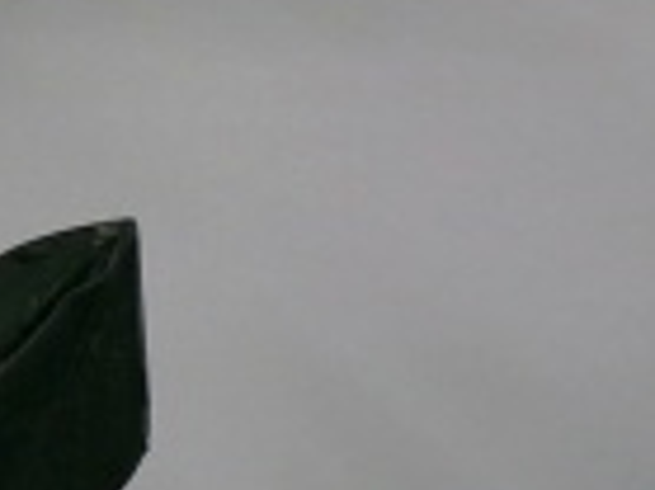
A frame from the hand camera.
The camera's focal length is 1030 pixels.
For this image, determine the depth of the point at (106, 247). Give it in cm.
9 centimetres
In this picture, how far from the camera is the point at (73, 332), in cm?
8 centimetres
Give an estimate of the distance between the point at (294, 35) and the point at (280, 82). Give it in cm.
2 centimetres
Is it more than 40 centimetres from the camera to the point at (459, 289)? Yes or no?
No
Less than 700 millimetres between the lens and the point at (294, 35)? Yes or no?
Yes
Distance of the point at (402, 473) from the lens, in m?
0.21 metres
